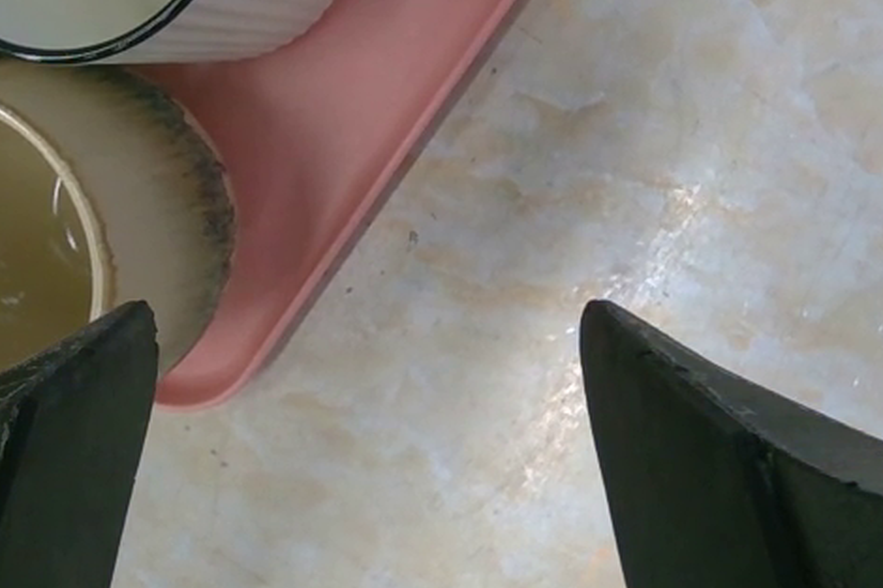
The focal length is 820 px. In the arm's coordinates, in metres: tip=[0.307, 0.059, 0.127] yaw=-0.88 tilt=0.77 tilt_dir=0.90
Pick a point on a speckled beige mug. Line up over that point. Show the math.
Speckled beige mug: at (10, 203)
Where the gripper would land: (444, 232)
Gap right in the image ≈ -0.122 m
Gap up in the image ≈ 0.010 m
Image right, in the arm's axes = (cos(yaw), sin(yaw)) = (cos(-0.88), sin(-0.88)) = (0.637, -0.771)
Image up, in the arm's axes = (-sin(yaw), cos(yaw)) = (0.771, 0.637)
Move = gap right × image right + gap up × image up = -0.122 × (0.637, -0.771) + 0.010 × (0.771, 0.637) = (-0.070, 0.100) m
Target = tip + move = (0.307, 0.059) + (-0.070, 0.100) = (0.237, 0.159) m
Distance to move = √((-0.070)² + 0.100²) = 0.122 m
Already lined up (within 0.02 m)? 0.122 ≥ 0.02, so no
